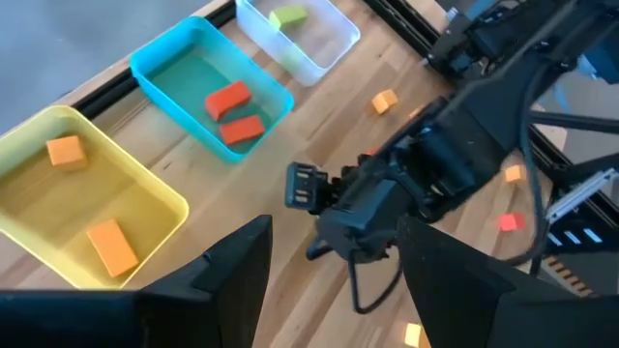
Suppose a camera move to centre the yellow bin seen at <56, 202> is too small. Which side of centre will the yellow bin seen at <56, 202> still be on, left or right? -> left
Using the usual image convention with the origin at the top-left corner, which has a smaller row index: the orange cube seen at <65, 150> or the orange block seen at <106, 236>? -> the orange cube
If the image is covered over from the top downward, is the orange block seen at <106, 236> hidden before the orange cube seen at <65, 150>? -> no
To slide the orange block seen at <106, 236> away from the centre of the photo, which side of it should I push, left or right? -> right
